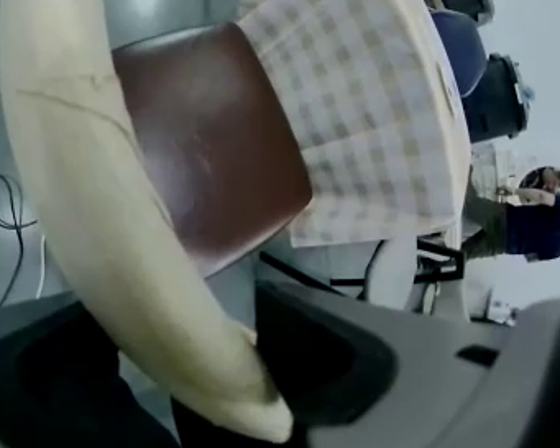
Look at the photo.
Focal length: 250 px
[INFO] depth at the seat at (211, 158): 35.0 cm
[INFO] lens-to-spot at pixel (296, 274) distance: 88.9 cm
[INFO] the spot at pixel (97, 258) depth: 5.4 cm
